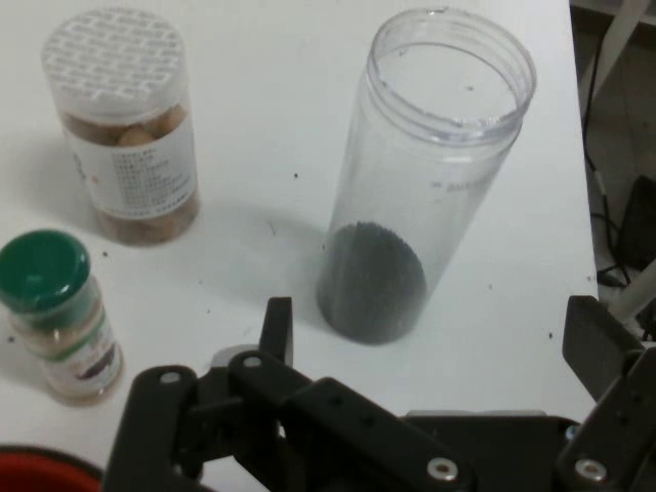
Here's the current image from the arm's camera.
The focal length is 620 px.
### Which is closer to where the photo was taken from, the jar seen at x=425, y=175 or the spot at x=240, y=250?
The jar seen at x=425, y=175

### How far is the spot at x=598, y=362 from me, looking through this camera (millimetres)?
162 mm

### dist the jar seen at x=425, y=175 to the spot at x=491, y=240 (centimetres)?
18.8 cm

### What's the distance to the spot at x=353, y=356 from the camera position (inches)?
13.7 in

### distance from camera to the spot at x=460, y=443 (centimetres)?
11.1 cm

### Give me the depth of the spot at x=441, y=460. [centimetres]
9.5 cm

